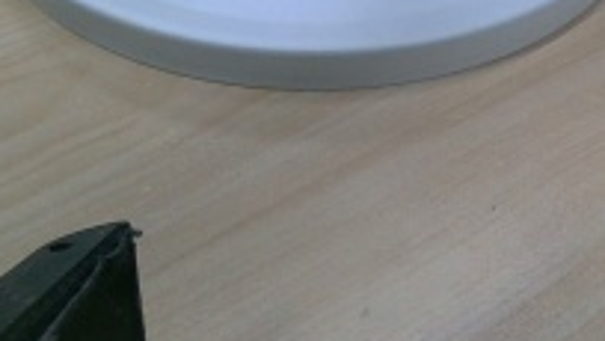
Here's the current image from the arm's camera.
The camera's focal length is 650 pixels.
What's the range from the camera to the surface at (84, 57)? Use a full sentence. From the lens, the surface at (84, 57) is about 0.171 meters away.
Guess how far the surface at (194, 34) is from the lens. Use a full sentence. Measured from the camera, the surface at (194, 34) is 0.158 meters away.
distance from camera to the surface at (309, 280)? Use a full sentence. The photo places the surface at (309, 280) at a depth of 0.133 meters.
